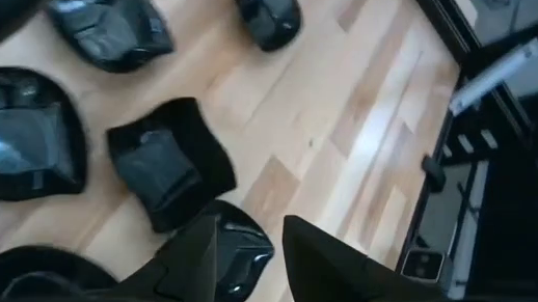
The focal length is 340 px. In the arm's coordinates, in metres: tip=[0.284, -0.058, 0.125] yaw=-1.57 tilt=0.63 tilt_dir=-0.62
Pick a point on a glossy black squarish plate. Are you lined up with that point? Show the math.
Glossy black squarish plate: at (169, 157)
Spot straight below the gripper: (151, 228)
Gap right in the picture: about 0.016 m
Gap up in the picture: about 0.060 m
Picture right, in the arm's axes = (cos(yaw), sin(yaw)) = (cos(-1.57), sin(-1.57)) = (0.001, -1.000)
Picture up, in the arm's axes = (-sin(yaw), cos(yaw)) = (1.000, 0.001)
Move = gap right * picture right + gap up * picture up = 0.016 * (0.001, -1.000) + 0.060 * (1.000, 0.001) = (0.060, -0.016) m
Target = tip + move = (0.284, -0.058) + (0.060, -0.016) = (0.344, -0.074) m
Distance to move = sqrt(0.060^2 + (-0.016)^2) = 0.062 m
Lined up (within 0.02 m)? 0.062 >= 0.02, so no
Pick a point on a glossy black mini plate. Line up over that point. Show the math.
Glossy black mini plate: at (107, 19)
Spot straight below the gripper: (151, 228)
Gap right in the picture: about -0.042 m
Gap up in the picture: about 0.164 m
Picture right, in the arm's axes = (cos(yaw), sin(yaw)) = (cos(-1.57), sin(-1.57)) = (0.001, -1.000)
Picture up, in the arm's axes = (-sin(yaw), cos(yaw)) = (1.000, 0.001)
Move = gap right * picture right + gap up * picture up = -0.042 * (0.001, -1.000) + 0.164 * (1.000, 0.001) = (0.164, 0.042) m
Target = tip + move = (0.284, -0.058) + (0.164, 0.042) = (0.448, -0.016) m
Distance to move = sqrt(0.164^2 + 0.042^2) = 0.169 m
Lined up before the move (within 0.02 m)? 0.169 >= 0.02, so no
